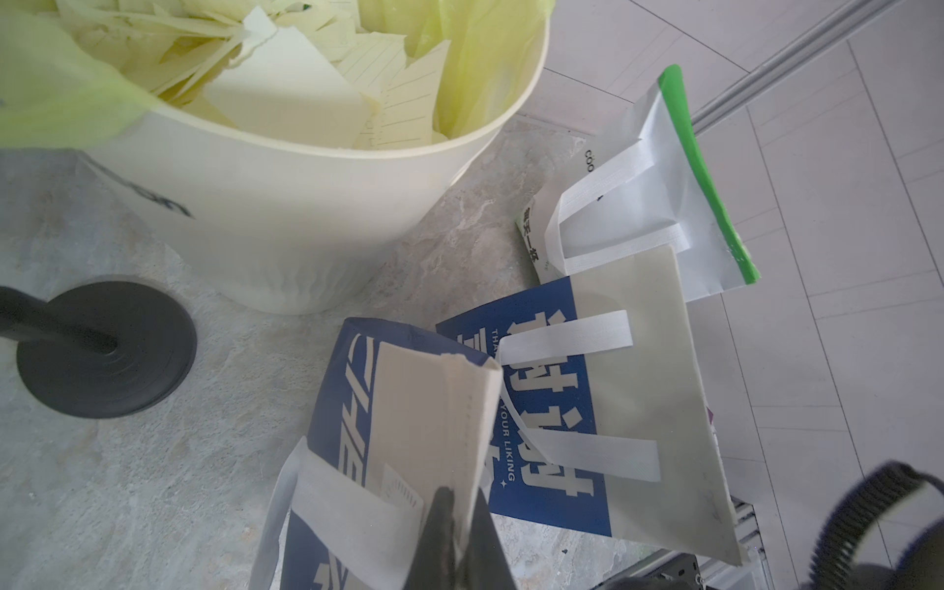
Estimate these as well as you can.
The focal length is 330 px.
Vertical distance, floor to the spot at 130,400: 1.8 centimetres
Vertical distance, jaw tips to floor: 30.1 centimetres
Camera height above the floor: 39.5 centimetres
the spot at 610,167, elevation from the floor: 20.1 centimetres
